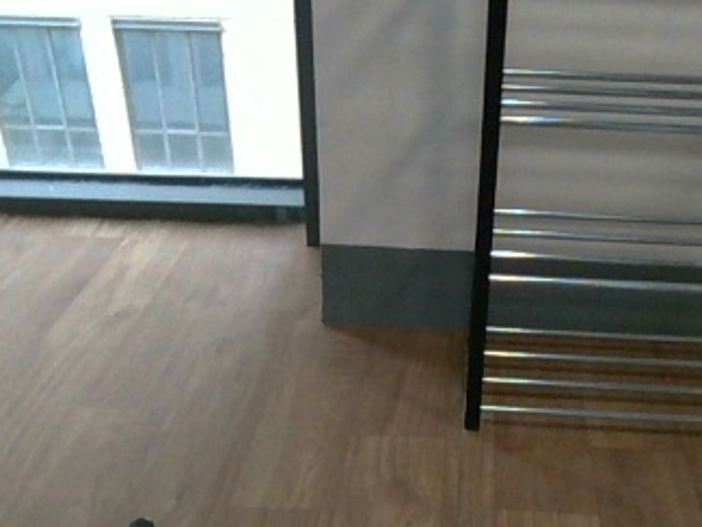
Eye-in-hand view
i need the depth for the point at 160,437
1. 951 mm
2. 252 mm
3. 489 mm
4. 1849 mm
1.

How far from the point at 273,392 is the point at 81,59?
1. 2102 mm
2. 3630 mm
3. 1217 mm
3.

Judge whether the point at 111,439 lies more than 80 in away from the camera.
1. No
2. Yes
1.

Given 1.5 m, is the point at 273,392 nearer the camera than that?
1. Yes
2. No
1.

